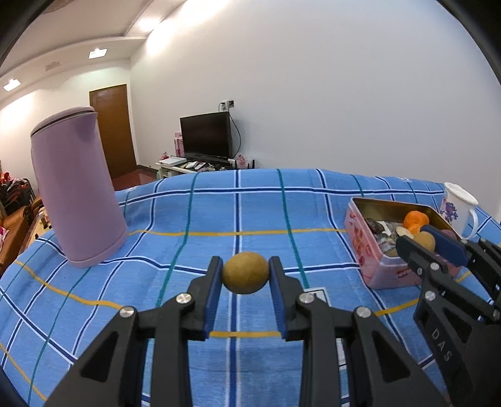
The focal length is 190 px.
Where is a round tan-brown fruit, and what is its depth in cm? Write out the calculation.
Position in the image: (246, 272)
Edges: (246, 251), (246, 294)
Apparent size = 294 - 251 = 43 px
Actual size ≈ 2.5 cm
Depth = focal length × actual size / apparent size = 190 × 2.5 / 43 = 11.0 cm
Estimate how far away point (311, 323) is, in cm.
6.2
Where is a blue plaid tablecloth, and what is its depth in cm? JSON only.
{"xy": [194, 215], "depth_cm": 30.2}
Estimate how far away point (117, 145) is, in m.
3.317
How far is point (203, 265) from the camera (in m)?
0.227
